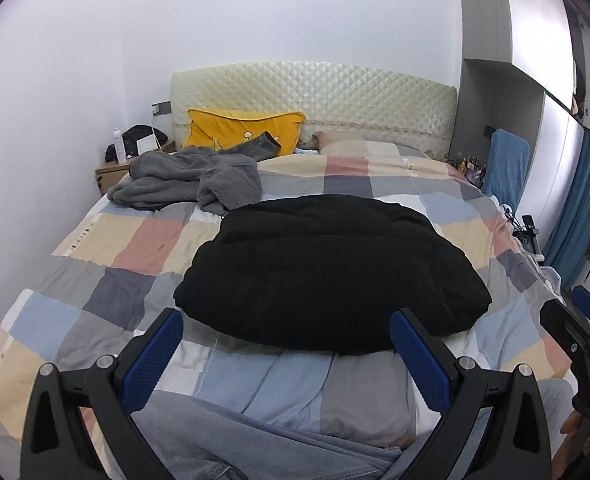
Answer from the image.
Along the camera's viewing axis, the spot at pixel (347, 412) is 0.290 m out.
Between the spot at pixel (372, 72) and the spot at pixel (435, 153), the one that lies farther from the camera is the spot at pixel (435, 153).
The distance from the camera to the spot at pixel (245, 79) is 1.141 m.
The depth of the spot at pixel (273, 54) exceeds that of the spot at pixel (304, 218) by 0.677 m.
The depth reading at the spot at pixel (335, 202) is 0.474 m.
